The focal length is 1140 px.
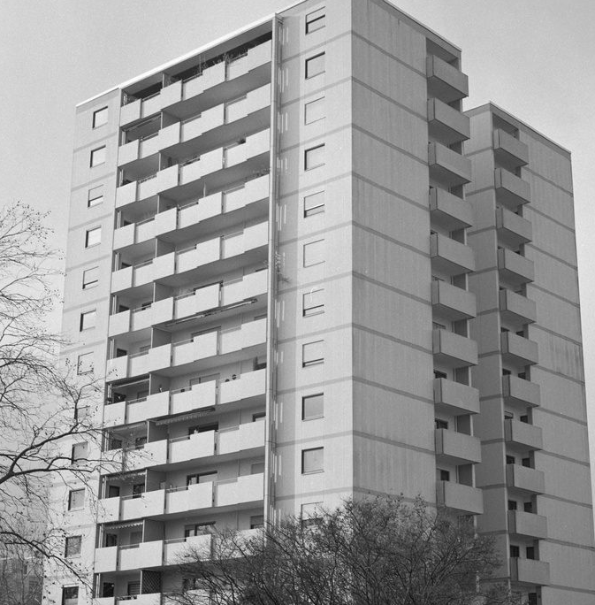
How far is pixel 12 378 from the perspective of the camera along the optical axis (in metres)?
33.9

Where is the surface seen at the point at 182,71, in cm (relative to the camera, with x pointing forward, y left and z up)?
(6876, 694, 1396)

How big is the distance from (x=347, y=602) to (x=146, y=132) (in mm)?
47495

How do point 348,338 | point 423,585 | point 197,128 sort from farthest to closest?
point 197,128 → point 348,338 → point 423,585

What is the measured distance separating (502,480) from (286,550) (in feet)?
110

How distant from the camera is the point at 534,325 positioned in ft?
224

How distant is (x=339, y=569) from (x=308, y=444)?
84.7 feet

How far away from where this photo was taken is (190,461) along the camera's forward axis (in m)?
58.2

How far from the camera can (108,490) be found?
6198 centimetres

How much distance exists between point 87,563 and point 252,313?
51.7ft

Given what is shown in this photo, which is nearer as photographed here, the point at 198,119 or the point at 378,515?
the point at 378,515

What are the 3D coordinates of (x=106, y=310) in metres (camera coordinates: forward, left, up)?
(65.28, 10.97, -0.48)

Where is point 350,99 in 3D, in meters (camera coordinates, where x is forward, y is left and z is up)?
(58.14, -2.70, 10.34)

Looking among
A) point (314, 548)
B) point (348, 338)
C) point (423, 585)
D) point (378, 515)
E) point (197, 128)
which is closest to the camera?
point (423, 585)

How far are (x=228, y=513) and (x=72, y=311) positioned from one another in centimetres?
1749

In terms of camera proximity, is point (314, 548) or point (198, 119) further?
point (198, 119)

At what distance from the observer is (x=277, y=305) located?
5724cm

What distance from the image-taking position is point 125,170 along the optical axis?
68689 mm

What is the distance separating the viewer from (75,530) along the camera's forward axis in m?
62.1

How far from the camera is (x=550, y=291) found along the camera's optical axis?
7056 cm

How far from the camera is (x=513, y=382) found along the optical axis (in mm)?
63613

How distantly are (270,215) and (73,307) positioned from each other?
15235 millimetres

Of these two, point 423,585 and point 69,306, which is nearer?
point 423,585
